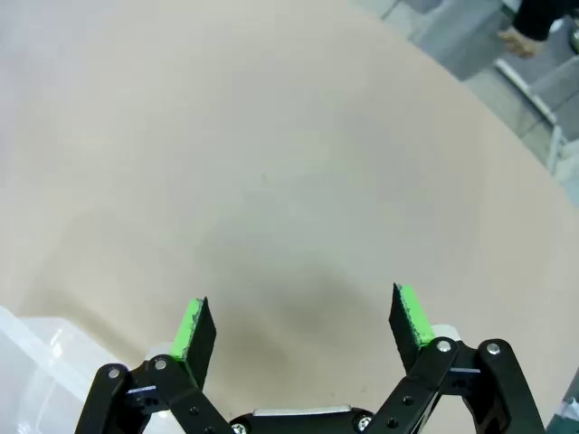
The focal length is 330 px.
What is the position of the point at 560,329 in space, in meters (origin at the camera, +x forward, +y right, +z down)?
(0.276, 0.314, 0.123)

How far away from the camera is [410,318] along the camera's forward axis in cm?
11.5

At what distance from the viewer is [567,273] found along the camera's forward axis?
284mm

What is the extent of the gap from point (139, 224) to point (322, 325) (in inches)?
6.34

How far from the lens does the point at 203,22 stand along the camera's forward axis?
26.0cm

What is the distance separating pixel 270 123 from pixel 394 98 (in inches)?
4.60

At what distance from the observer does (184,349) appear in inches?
4.19

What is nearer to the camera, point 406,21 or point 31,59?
point 31,59

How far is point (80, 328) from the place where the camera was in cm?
22.1

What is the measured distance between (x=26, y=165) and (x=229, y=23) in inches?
8.98

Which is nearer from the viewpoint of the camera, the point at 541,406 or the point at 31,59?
the point at 31,59

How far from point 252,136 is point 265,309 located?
13.5 cm

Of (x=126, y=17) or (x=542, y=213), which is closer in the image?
(x=126, y=17)

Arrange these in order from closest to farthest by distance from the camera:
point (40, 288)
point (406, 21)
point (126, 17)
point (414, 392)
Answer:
1. point (414, 392)
2. point (40, 288)
3. point (126, 17)
4. point (406, 21)

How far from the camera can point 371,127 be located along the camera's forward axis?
267mm

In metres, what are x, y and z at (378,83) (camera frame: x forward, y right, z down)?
(0.273, 0.080, -0.127)

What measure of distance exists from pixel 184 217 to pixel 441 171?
0.222m

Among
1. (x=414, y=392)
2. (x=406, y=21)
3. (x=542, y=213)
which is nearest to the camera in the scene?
(x=414, y=392)

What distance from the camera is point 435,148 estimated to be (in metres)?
0.273

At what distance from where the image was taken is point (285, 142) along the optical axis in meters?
0.256

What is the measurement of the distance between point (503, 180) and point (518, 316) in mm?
140

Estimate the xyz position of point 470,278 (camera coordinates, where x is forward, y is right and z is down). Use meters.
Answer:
(0.265, 0.163, 0.050)

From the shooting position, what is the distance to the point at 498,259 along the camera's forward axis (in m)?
0.271
